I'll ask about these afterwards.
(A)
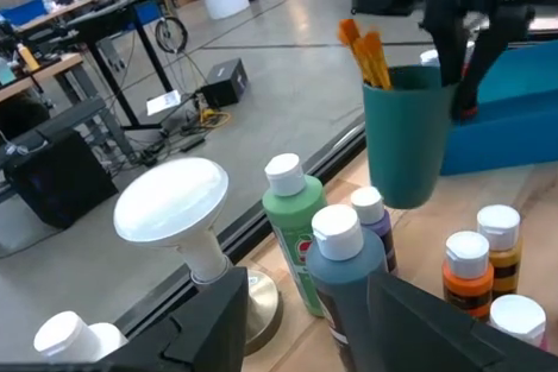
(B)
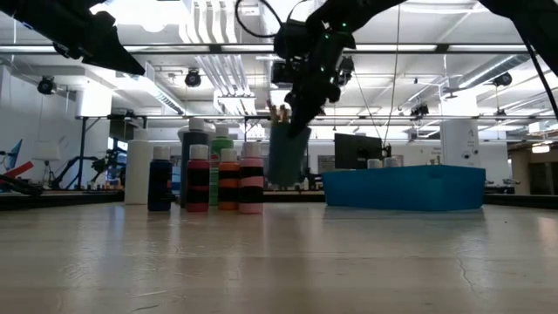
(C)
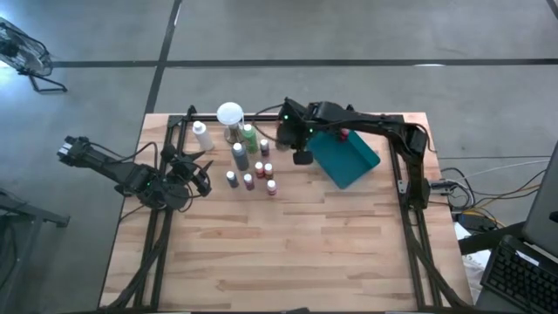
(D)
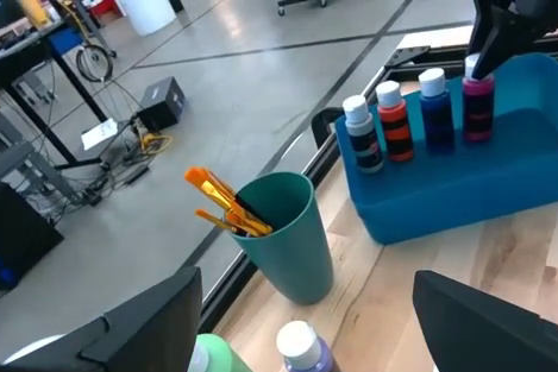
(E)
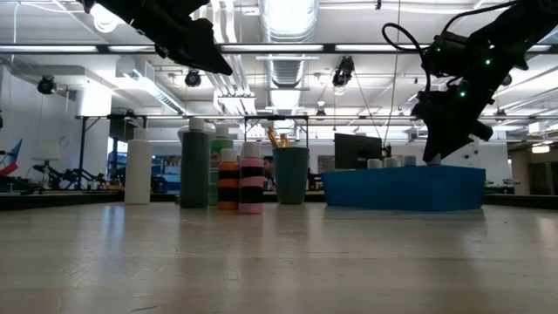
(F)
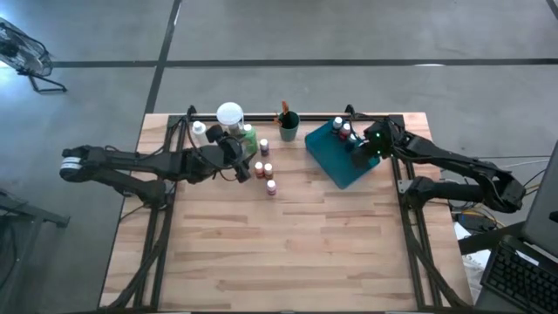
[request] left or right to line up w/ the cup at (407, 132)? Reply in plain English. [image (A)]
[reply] Right, as far as I can tell.
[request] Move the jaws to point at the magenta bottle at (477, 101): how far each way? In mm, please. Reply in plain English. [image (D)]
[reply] That's 221 mm to the right and 31 mm up.
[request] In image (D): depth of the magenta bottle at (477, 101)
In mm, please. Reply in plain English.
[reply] Looks like 436 mm.
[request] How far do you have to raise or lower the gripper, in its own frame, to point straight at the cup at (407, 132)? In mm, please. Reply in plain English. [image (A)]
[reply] Looks like 12 mm up.
